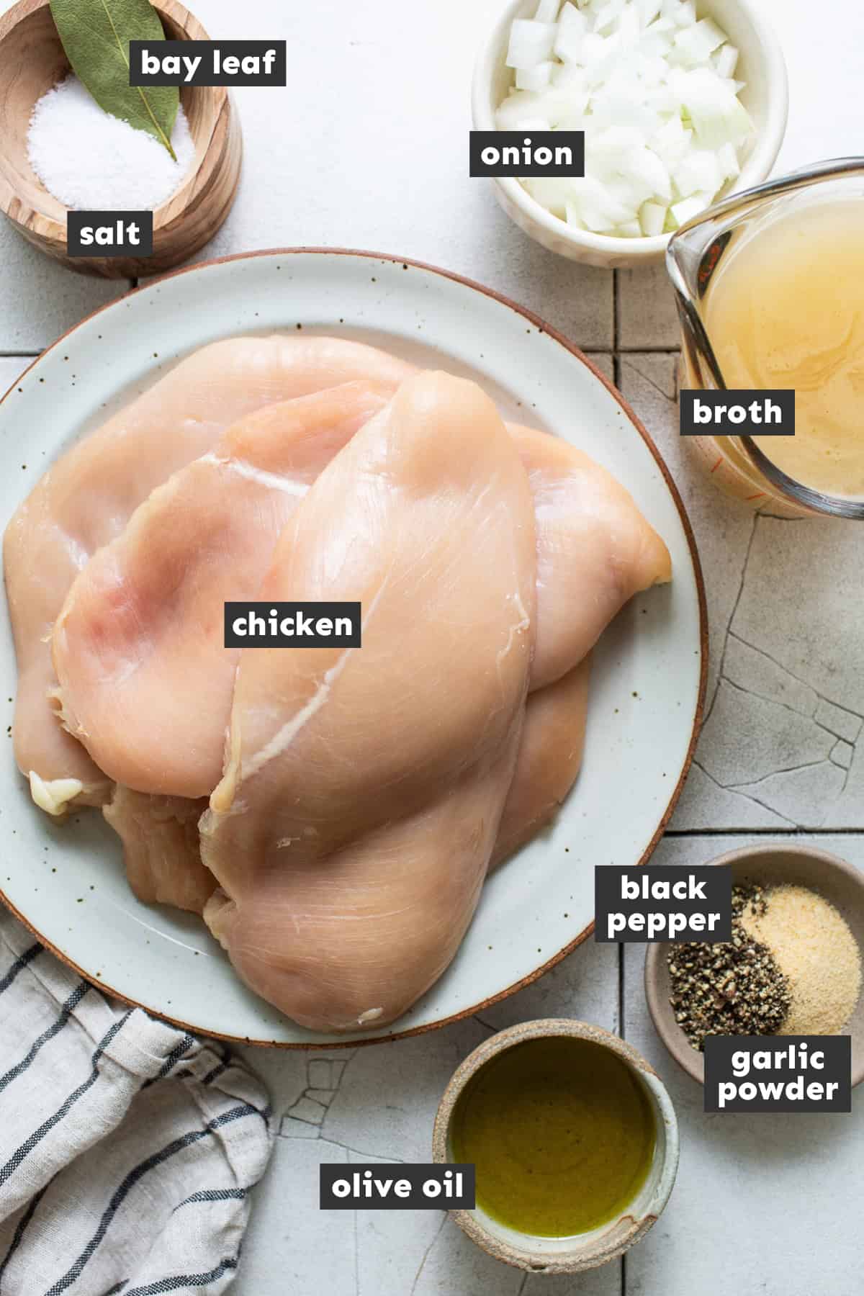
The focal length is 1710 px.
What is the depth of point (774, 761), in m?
0.61
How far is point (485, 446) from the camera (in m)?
0.54
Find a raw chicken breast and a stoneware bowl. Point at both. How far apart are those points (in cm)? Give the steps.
Raw chicken breast: at (382, 716), depth ≈ 53.0 cm
Stoneware bowl: at (606, 1233), depth ≈ 57.5 cm
Gap across the image ≈ 19.0 cm
Depth gap = 57.5 - 53.0 = 4.5 cm
Straight-line distance = sqrt(gap across the image^2 + depth gap^2) = sqrt(19.0^2 + 4.5^2) = 19.5 cm
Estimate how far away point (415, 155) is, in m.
0.61
